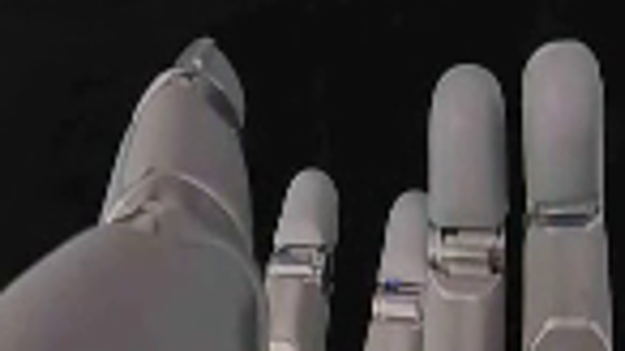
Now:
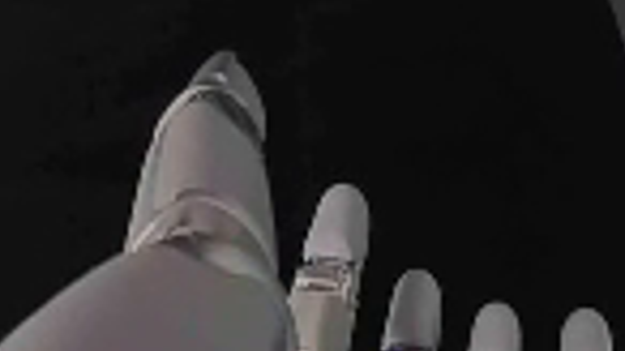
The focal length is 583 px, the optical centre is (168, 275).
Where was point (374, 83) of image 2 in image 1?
[394, 116]
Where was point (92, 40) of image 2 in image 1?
[102, 64]
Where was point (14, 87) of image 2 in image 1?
[22, 110]
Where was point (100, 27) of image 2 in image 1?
[111, 51]
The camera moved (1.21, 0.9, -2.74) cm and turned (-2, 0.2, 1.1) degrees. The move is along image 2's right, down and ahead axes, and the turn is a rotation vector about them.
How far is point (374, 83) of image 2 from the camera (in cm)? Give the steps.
Match in image 1: (394, 116)
Lens distortion: too large to triangulate
Depth ≈ 73.2 cm
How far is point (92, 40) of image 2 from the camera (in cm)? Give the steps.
Match in image 1: (102, 64)
Lens distortion: too large to triangulate
Depth ≈ 104.6 cm
